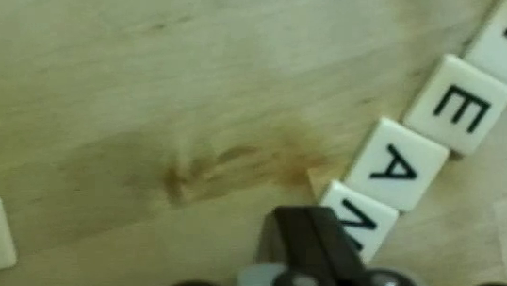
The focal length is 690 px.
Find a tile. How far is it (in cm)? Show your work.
Position in the image: (457, 109)
Endpoints: (437, 142), (481, 71)
Size in the image = sqrt((481 - 437)^2 + (142 - 71)^2) = 84 px
Real size: about 1.9 cm
Distance from the camera = focal length * real size / size in the image = 690 * 1.9 / 84 = 15.6 cm
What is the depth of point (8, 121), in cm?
16.4
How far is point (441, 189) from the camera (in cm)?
17.1
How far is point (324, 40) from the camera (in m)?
0.16
